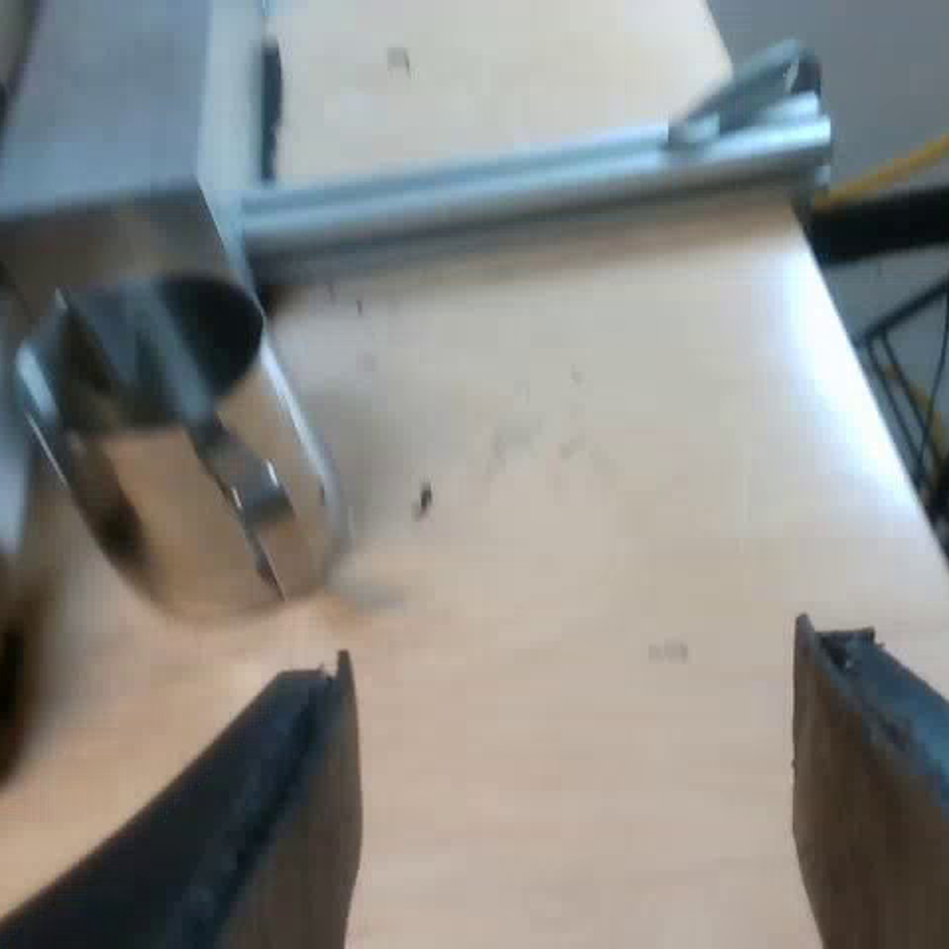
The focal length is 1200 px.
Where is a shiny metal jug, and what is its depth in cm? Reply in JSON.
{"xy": [210, 528], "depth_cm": 36.0}
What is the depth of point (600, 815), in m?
0.334
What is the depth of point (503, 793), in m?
0.341
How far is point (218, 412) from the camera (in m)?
0.331
